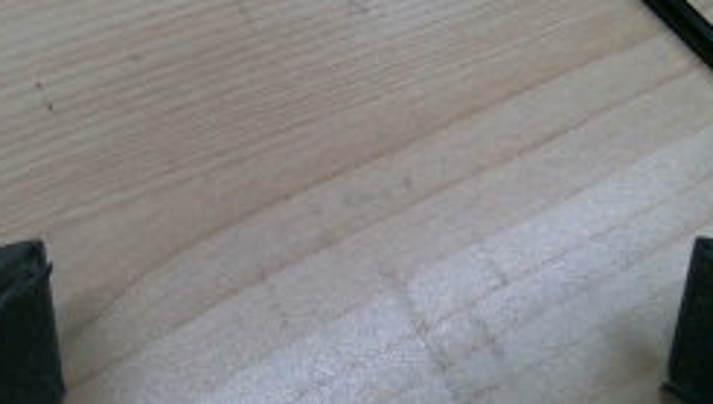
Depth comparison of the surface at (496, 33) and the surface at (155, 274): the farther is the surface at (496, 33).
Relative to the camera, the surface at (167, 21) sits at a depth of 12.9 centimeters.
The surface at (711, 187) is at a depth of 11.9 centimeters.
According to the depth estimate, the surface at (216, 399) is 9.4 centimeters from the camera.
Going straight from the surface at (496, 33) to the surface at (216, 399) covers 9.0 centimeters.
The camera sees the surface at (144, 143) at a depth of 11.5 centimeters.
